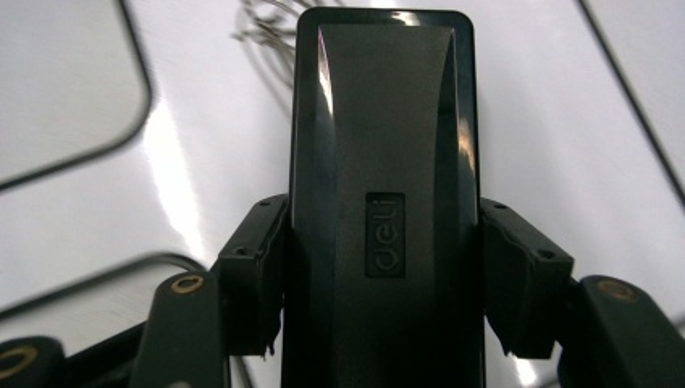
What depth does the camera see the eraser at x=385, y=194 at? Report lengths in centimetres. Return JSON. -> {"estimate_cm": 8}
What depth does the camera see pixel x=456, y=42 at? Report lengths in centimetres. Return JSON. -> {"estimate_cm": 8}
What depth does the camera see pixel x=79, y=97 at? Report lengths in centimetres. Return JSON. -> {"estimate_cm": 12}
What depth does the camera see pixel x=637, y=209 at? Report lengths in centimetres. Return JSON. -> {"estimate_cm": 12}
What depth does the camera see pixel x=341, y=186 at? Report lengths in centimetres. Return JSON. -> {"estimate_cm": 8}
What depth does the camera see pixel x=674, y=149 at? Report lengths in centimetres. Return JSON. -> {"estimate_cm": 13}
